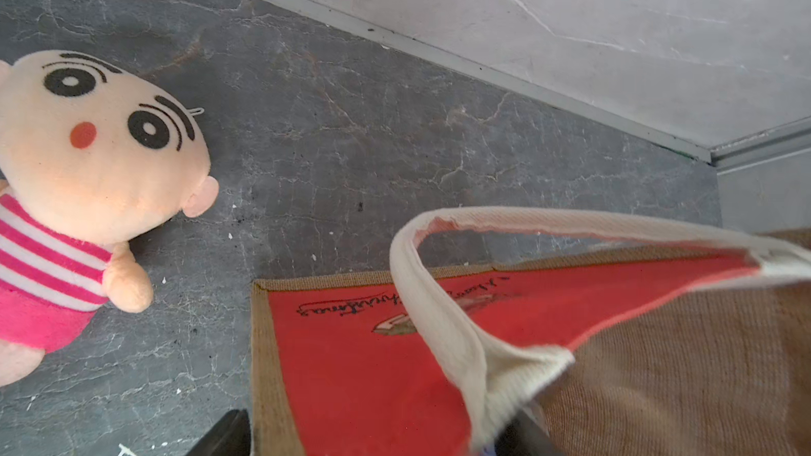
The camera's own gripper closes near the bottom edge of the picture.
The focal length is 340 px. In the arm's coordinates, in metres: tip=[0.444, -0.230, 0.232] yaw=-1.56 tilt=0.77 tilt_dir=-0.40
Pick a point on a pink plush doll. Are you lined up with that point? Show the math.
Pink plush doll: pixel (3, 286)
Where the gripper would land, going straight down: (283, 358)
Offset right in the picture: about -0.158 m
Offset up in the picture: about 0.046 m
Picture right, in the arm's axes = (cos(yaw), sin(yaw)) = (cos(-1.56), sin(-1.56)) = (0.011, -1.000)
Picture up, in the arm's axes = (-sin(yaw), cos(yaw)) = (1.000, 0.011)
Move = offset right * picture right + offset up * picture up = -0.158 * (0.011, -1.000) + 0.046 * (1.000, 0.011) = (0.044, 0.159) m
Goal = tip + move = (0.444, -0.230) + (0.044, 0.159) = (0.488, -0.071) m
Distance to move = sqrt(0.044^2 + 0.159^2) = 0.165 m
Lined up (within 0.02 m)? 0.165 >= 0.02, so no
